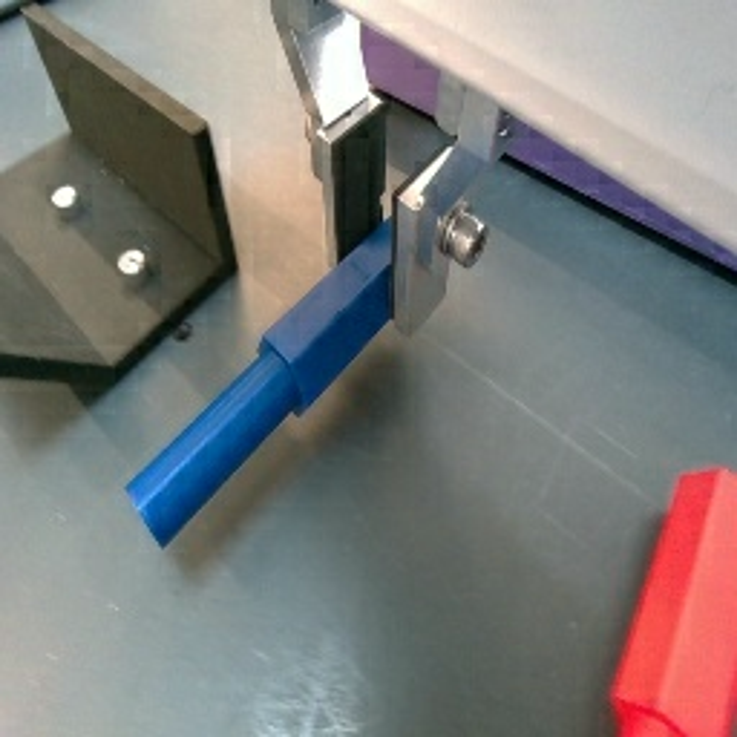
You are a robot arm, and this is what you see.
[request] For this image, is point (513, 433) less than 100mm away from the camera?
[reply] No.
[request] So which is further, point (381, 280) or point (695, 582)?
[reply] Point (381, 280).
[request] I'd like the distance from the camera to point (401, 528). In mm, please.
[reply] About 132mm.
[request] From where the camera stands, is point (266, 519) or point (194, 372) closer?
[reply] Point (266, 519).
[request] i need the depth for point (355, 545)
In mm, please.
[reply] About 130mm.
